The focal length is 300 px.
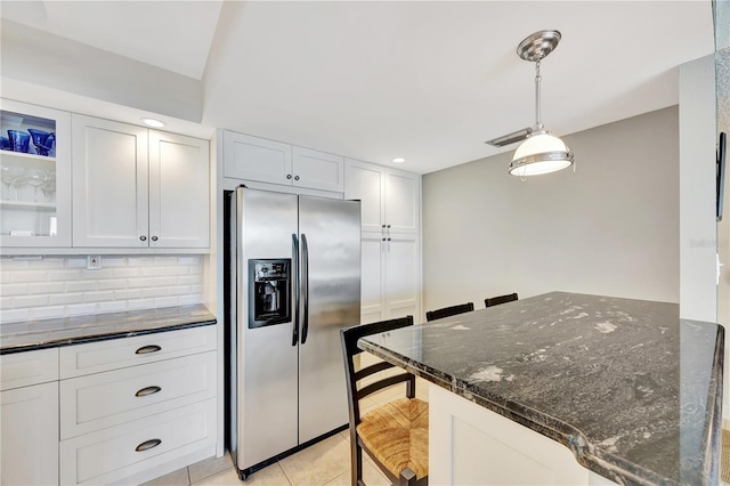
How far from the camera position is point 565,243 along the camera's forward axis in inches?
93.4

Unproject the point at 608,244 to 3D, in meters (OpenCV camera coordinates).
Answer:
(1.74, 0.01, 2.14)

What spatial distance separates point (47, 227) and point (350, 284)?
1877 millimetres

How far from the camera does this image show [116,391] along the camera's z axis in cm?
169

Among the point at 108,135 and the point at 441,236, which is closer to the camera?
the point at 108,135

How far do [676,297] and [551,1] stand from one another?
1.91 meters

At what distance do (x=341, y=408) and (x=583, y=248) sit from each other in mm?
2199

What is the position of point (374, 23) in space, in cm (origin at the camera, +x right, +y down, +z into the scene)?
(4, -84, 115)

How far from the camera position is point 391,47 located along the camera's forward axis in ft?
4.21

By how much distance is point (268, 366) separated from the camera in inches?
76.8

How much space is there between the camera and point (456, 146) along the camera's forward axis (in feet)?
8.38

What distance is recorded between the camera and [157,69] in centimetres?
189

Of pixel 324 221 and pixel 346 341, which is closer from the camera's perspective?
pixel 346 341

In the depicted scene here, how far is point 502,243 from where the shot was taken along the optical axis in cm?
278

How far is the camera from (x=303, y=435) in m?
2.08

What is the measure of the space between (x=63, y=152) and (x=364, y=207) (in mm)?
2132

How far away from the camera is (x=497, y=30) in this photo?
119cm

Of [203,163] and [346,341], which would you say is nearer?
[346,341]

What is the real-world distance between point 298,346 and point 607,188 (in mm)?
2459

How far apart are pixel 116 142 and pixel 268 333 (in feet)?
5.14

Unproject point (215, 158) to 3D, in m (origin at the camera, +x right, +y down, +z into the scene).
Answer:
(-1.07, -0.60, 2.13)

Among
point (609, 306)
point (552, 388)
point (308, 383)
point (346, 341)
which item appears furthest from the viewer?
point (308, 383)

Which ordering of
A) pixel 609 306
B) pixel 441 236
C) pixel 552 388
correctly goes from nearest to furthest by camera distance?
pixel 552 388 < pixel 609 306 < pixel 441 236
